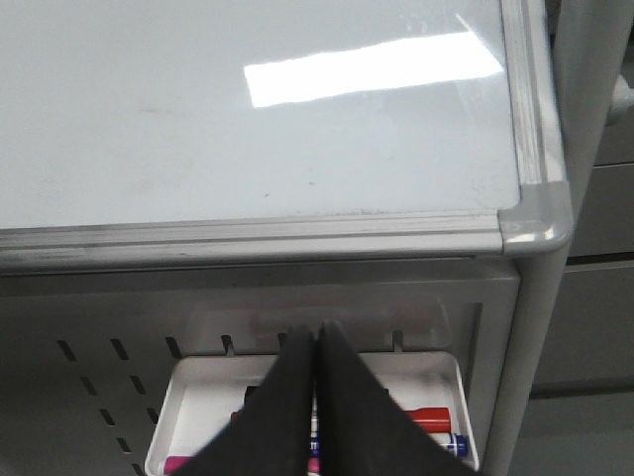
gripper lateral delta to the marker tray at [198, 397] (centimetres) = left: 9
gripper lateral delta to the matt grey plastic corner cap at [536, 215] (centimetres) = right: 10
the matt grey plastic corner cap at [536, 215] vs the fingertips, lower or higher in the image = higher
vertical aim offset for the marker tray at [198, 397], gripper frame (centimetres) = down: 16
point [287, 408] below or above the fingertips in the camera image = below
